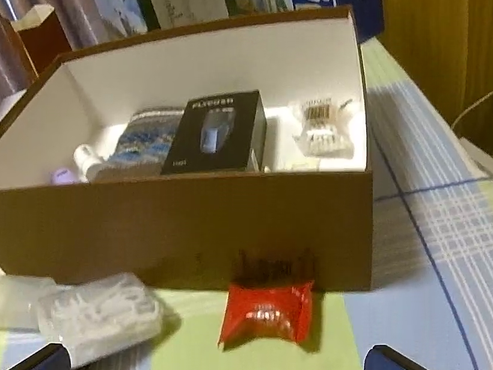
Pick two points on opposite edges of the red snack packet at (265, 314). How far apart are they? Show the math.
Real span ≈ 6.1 cm
Edge pixels: (224, 315), (311, 313)
Span in pixels = √((311 - 224)² + (315 - 313)²) = 87 px
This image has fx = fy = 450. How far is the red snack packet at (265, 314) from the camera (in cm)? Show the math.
Distance = focal length × real span / span in pixels = 450 × 6.1 / 87 = 31.6 cm
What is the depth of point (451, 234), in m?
0.326
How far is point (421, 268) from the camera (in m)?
0.315
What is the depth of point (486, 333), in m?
0.264
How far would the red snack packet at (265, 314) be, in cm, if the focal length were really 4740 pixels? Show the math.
Distance = focal length × real span / span in pixels = 4740 × 6.1 / 87 = 332.3 cm
